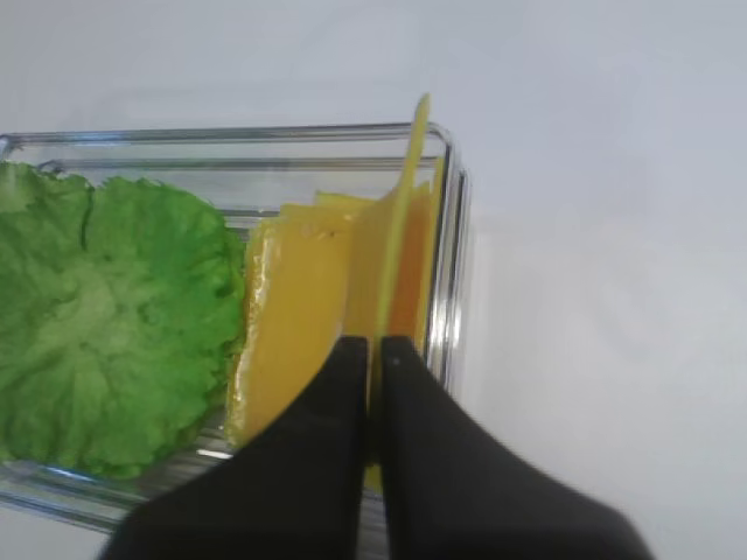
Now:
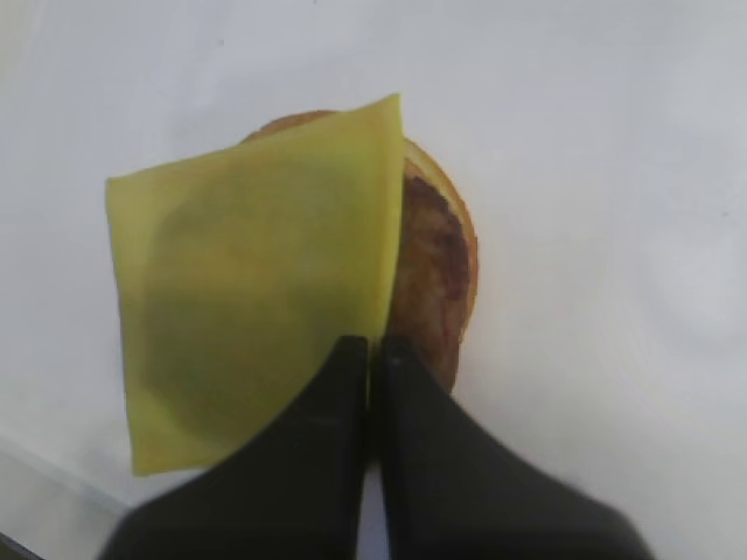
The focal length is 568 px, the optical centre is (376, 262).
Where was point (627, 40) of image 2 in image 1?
out of view
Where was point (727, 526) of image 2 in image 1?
out of view
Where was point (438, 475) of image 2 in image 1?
on the gripper
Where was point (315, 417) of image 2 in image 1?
on the gripper
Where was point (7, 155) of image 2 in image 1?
out of view
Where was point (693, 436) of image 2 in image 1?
out of view
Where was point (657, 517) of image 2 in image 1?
out of view
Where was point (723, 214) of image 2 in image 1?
out of view
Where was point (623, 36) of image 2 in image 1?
out of view
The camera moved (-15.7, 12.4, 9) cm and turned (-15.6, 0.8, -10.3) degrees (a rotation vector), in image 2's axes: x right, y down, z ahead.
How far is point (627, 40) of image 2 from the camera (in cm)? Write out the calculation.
Match in image 1: out of view, so can't triangulate
Estimated depth ≈ 16.4 cm
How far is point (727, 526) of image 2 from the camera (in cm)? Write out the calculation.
Match in image 1: out of view, so can't triangulate
Estimated depth ≈ 15.3 cm
